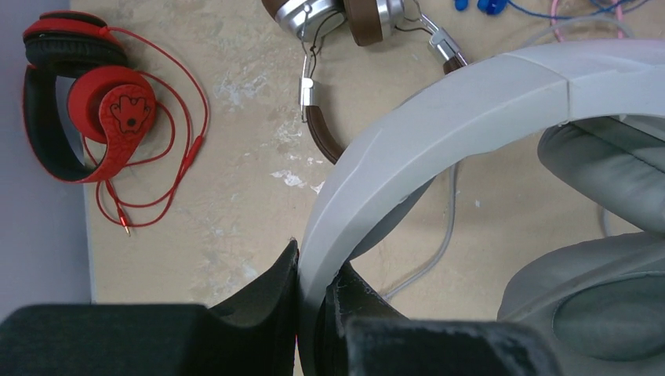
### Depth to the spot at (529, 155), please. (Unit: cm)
31.5cm

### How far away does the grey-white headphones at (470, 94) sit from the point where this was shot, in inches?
3.1in

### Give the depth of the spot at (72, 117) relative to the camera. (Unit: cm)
33.4cm

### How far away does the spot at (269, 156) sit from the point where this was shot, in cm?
37.6cm

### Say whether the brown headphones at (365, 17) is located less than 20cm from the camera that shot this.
no

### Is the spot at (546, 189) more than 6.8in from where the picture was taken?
yes

